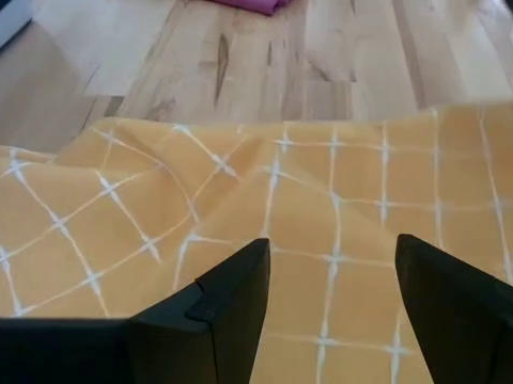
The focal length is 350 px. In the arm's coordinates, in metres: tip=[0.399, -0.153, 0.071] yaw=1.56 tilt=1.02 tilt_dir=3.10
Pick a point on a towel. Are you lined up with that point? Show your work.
Towel: at (331, 182)
Where the gripper would land if lowered straight down: (318, 326)
Offset right in the image ≈ 0.010 m
Offset up in the image ≈ 0.085 m
Image right, in the arm's axes = (cos(yaw), sin(yaw)) = (cos(1.56), sin(1.56)) = (0.011, 1.000)
Image up, in the arm's axes = (-sin(yaw), cos(yaw)) = (-1.000, 0.011)
Move = offset right * image right + offset up * image up = 0.010 * (0.011, 1.000) + 0.085 * (-1.000, 0.011) = (-0.085, 0.011) m
New position = tip + move = (0.399, -0.153) + (-0.085, 0.011) = (0.314, -0.142) m
Length of the move = sqrt((-0.085)^2 + 0.011^2) = 0.086 m
Lined up (within 0.02 m)? 0.086 >= 0.02, so no
